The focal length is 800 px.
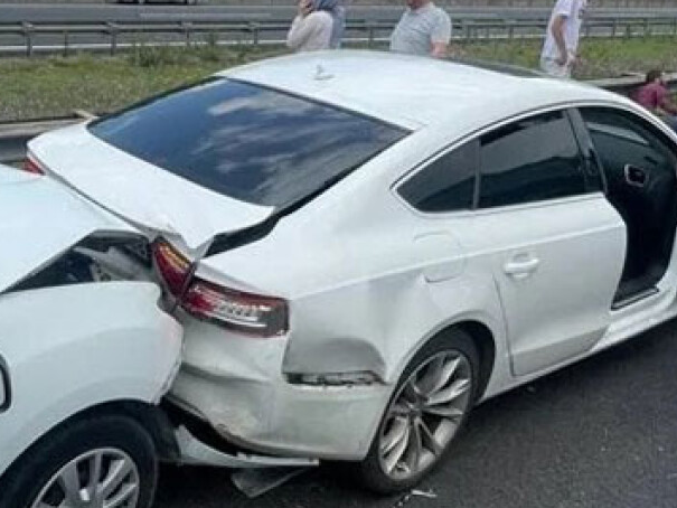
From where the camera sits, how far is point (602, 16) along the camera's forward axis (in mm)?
31573

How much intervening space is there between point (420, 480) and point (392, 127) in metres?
1.35

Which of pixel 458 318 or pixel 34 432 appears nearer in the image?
pixel 34 432

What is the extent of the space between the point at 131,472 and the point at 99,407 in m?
0.28

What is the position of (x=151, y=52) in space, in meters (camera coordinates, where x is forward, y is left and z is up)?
(14.34, 3.49, 3.78)

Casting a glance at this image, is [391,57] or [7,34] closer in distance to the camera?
[391,57]

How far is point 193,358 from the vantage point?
8.51 ft

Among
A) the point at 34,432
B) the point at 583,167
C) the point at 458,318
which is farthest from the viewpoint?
the point at 583,167

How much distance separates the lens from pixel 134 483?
8.13ft

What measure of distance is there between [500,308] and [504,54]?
1515cm

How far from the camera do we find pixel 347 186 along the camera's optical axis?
2786 mm

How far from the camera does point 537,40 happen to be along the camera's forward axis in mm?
21850

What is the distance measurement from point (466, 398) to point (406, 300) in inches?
25.4

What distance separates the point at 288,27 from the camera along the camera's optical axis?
731 inches

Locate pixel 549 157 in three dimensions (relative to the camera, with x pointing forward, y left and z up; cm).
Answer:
(350, -87, 42)

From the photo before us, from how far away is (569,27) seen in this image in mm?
7739

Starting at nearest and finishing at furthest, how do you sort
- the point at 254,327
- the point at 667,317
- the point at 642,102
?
1. the point at 254,327
2. the point at 667,317
3. the point at 642,102

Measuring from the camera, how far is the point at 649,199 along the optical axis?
14.2ft

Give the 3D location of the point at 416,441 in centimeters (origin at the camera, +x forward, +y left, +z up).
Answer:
(313, -28, -69)

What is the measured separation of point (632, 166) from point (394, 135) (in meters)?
1.89

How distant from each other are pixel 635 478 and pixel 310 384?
61.0 inches

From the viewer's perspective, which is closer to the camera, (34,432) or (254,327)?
(34,432)

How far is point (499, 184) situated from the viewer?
128 inches
